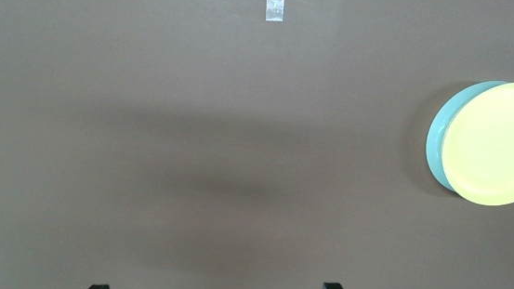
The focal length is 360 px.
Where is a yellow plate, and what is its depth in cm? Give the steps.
Location: (487, 155)
Endpoints: (487, 90), (487, 204)
Span in the image = 204 − 90 = 114 px
Actual span ≈ 16.8 cm
Depth = focal length × actual span / span in the image = 360 × 16.8 / 114 = 53.1 cm
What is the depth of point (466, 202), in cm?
58.1
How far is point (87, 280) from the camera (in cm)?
61.8
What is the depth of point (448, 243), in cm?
60.2
